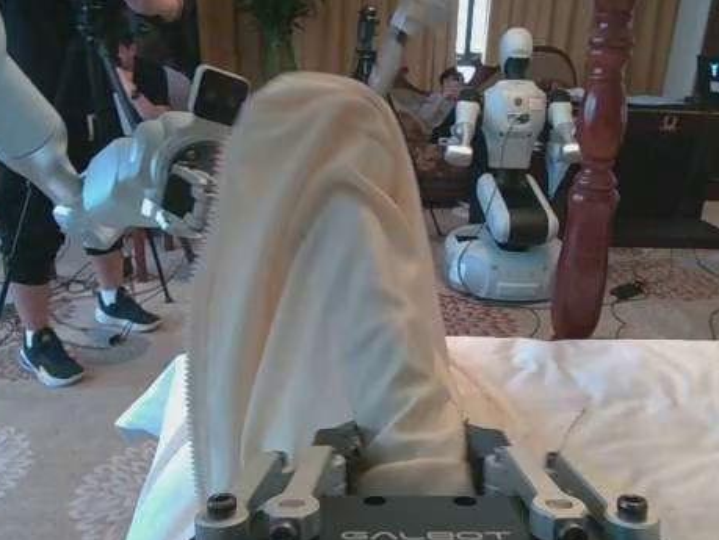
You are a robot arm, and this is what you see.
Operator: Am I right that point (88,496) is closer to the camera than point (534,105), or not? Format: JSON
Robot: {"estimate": true}
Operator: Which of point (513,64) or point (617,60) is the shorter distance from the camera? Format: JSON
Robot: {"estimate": "point (617,60)"}
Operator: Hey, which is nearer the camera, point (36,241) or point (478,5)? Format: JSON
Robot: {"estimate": "point (36,241)"}
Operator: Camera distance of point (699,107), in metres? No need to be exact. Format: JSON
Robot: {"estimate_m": 3.3}
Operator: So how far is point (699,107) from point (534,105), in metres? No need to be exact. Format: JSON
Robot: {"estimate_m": 1.2}
